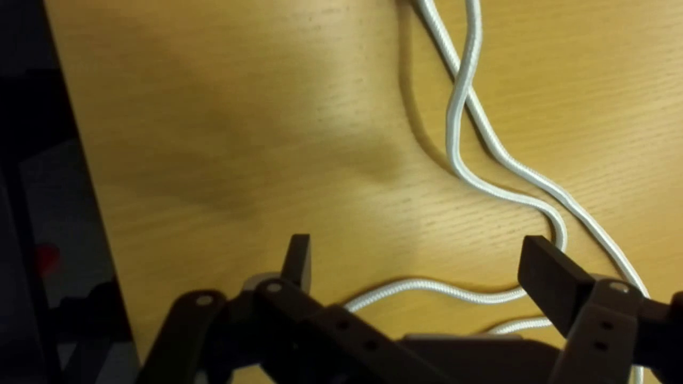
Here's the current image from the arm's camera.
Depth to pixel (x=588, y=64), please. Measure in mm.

That's 223 mm.

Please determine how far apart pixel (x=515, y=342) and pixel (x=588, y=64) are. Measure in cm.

It's about 19.5 cm.

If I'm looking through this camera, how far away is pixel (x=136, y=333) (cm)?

The depth is 19.6 cm.

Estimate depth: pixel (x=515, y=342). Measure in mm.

Estimated at 95 mm.

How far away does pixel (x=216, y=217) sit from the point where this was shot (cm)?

Maybe 18.8 cm.

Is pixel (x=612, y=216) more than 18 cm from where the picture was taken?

yes

